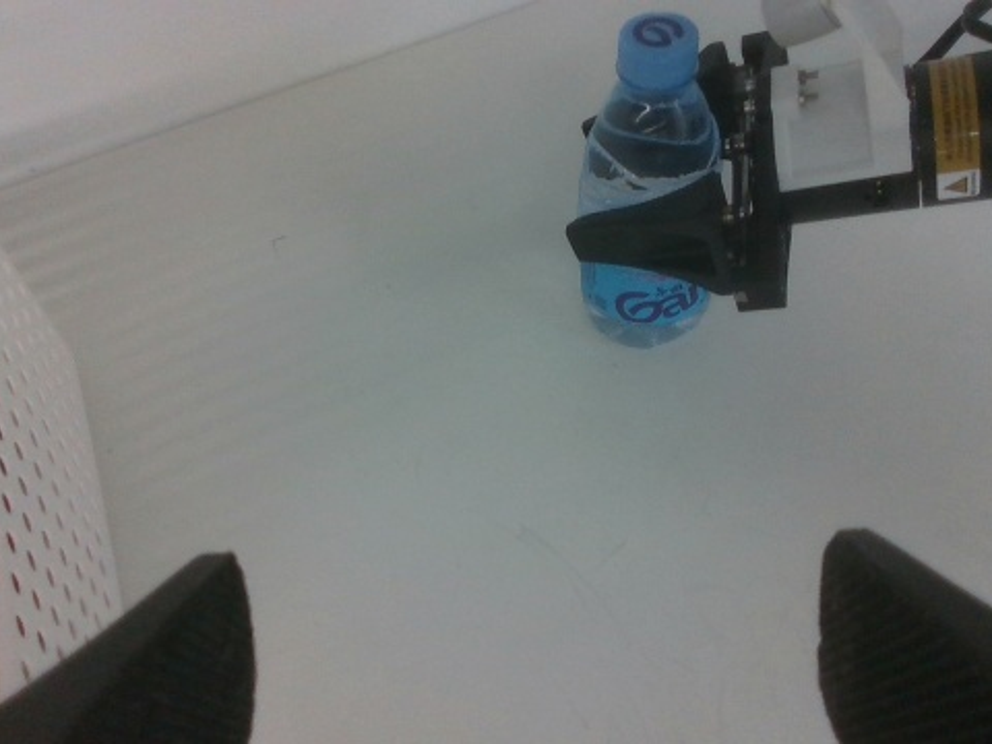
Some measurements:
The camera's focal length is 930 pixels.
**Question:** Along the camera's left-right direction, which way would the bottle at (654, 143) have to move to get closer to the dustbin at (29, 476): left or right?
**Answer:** left

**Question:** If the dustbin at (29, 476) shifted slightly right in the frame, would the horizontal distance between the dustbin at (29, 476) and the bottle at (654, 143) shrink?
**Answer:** yes

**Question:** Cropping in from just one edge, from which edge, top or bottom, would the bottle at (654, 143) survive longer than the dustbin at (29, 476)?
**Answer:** bottom

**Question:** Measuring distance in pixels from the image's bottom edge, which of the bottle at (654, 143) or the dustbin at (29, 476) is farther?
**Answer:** the bottle

